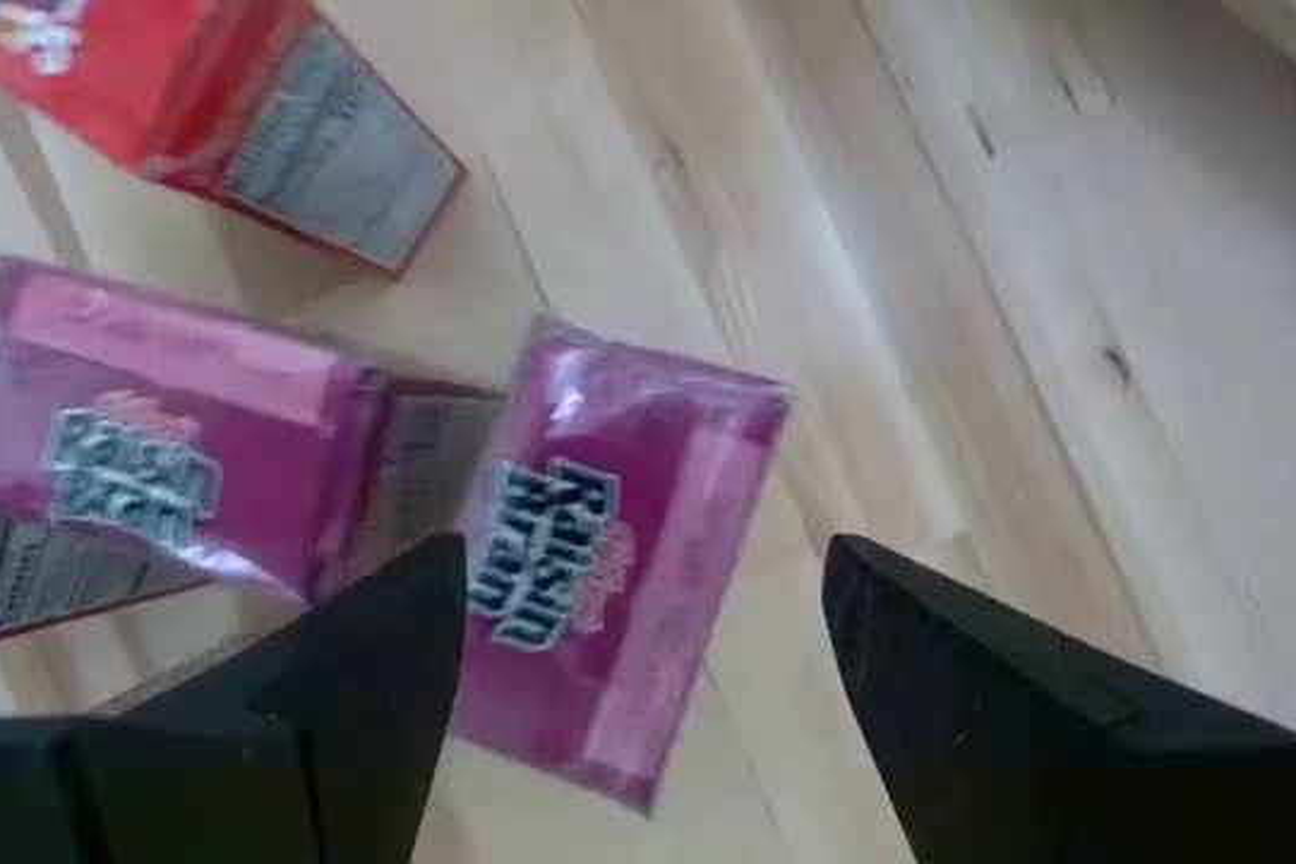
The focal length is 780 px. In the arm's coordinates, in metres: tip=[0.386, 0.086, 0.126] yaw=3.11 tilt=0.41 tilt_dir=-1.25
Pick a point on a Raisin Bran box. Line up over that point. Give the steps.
Raisin Bran box: pixel (634, 433)
Spot straight below the gripper: (650, 560)
Gap right in the image ≈ -0.002 m
Gap up in the image ≈ 0.019 m
Image right, in the arm's axes = (cos(yaw), sin(yaw)) = (cos(3.11), sin(3.11)) = (-1.000, 0.032)
Image up, in the arm's axes = (-sin(yaw), cos(yaw)) = (-0.032, -1.000)
Move = gap right * image right + gap up * image up = -0.002 * (-1.000, 0.032) + 0.019 * (-0.032, -1.000) = (0.001, -0.019) m
Goal = tip + move = (0.386, 0.086) + (0.001, -0.019) = (0.387, 0.067) m
Length of the move = sqrt(0.001^2 + (-0.019)^2) = 0.019 m
Lined up before the move (within 0.02 m)? 0.019 < 0.02, so yes
